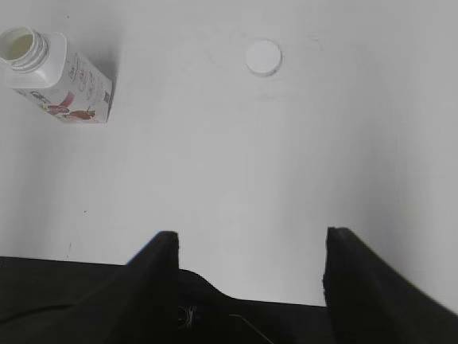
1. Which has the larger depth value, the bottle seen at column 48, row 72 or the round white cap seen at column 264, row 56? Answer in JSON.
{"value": "round white cap"}
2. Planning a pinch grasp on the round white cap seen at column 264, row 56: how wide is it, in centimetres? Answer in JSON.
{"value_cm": 4.0}
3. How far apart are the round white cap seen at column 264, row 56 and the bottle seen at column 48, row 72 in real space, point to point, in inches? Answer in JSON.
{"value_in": 8.5}
